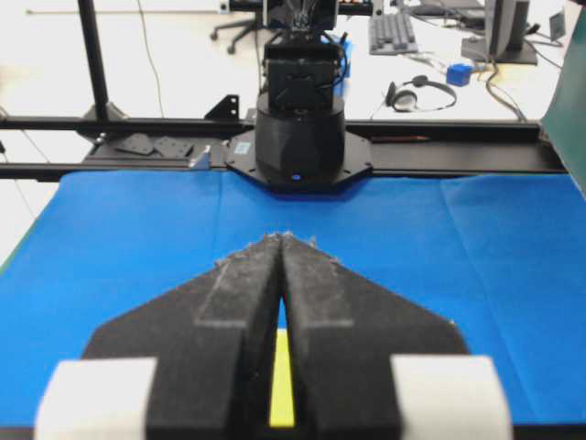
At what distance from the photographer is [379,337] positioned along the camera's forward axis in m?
0.083

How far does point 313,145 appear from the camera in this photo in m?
0.733

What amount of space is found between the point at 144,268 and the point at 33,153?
367 mm

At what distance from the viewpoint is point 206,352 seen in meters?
0.080

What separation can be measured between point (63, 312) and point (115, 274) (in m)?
0.071

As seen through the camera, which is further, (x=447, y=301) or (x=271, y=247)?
(x=447, y=301)

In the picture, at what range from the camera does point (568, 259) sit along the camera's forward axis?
0.645 metres

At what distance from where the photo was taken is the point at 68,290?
0.583 m

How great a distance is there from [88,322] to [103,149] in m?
0.389

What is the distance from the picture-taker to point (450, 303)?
0.585 metres

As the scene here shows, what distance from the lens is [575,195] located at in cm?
77.2

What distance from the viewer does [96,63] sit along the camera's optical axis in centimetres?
88.5

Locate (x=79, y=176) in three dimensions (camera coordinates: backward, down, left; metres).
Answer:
(-0.790, -0.069, 0.279)

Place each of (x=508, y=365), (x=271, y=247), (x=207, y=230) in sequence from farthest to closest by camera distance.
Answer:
(x=207, y=230) → (x=508, y=365) → (x=271, y=247)

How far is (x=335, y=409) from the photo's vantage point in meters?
0.076

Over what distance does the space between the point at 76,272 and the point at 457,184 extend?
489 mm

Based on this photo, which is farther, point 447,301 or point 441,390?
point 447,301

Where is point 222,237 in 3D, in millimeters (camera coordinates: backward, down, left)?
(-672, 10, 76)

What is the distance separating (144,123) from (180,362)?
0.886 meters

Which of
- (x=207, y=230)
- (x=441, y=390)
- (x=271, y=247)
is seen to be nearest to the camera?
(x=441, y=390)

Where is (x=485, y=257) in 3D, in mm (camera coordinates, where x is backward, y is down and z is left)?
(-648, 31, -214)
